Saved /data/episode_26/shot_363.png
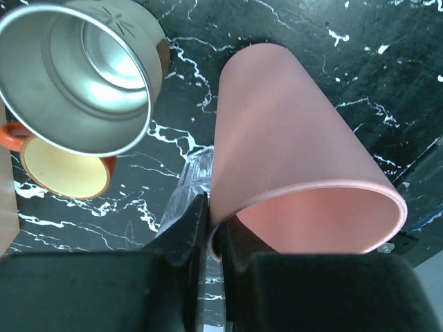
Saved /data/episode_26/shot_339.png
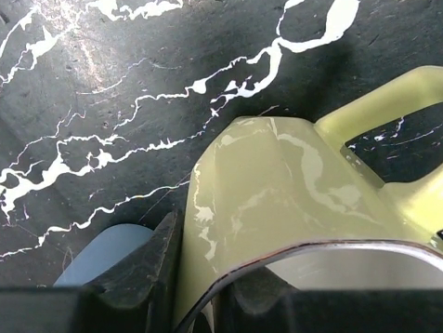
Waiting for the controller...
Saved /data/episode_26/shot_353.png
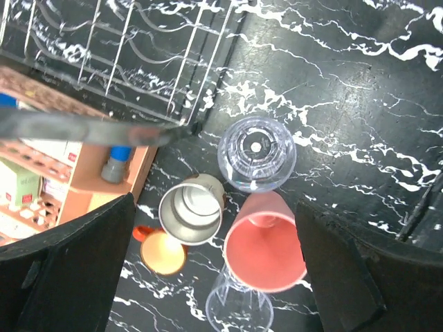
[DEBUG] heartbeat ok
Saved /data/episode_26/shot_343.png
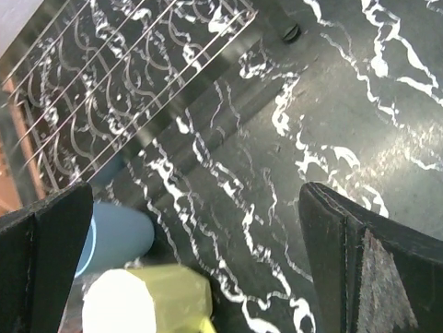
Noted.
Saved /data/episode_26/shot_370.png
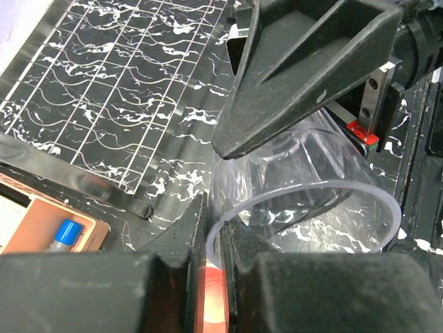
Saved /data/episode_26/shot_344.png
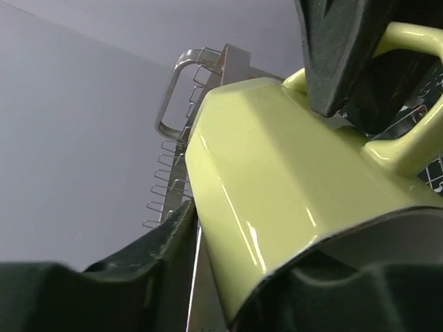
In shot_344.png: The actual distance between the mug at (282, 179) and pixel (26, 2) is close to 856 mm.
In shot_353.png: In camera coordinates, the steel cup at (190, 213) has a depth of 400 mm.
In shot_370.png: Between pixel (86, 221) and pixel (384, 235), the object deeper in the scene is pixel (86, 221).
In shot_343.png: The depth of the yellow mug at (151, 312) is 291 mm.
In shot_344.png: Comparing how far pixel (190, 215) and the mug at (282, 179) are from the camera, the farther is pixel (190, 215).
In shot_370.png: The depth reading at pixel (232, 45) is 239 mm.
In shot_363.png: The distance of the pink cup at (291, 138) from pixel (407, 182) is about 235 mm.
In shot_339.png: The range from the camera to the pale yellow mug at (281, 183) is 103 mm.
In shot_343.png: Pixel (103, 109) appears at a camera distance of 509 mm.
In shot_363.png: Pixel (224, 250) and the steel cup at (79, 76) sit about 174 mm from each other.
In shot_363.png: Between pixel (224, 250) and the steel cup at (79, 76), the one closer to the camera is pixel (224, 250).
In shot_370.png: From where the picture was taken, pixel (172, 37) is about 508 mm away.
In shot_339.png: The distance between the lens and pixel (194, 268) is 93 mm.
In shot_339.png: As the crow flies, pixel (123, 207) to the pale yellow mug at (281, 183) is 140 mm.
